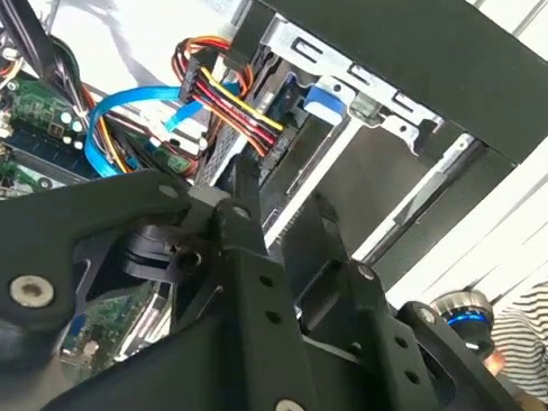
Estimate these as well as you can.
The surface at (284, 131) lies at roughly 20.3 cm from the camera.
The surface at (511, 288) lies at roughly 48.1 cm from the camera.
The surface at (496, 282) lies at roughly 47.6 cm from the camera.
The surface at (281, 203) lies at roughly 22.6 cm from the camera.
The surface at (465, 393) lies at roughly 9.8 cm from the camera.
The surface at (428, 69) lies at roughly 17.0 cm from the camera.
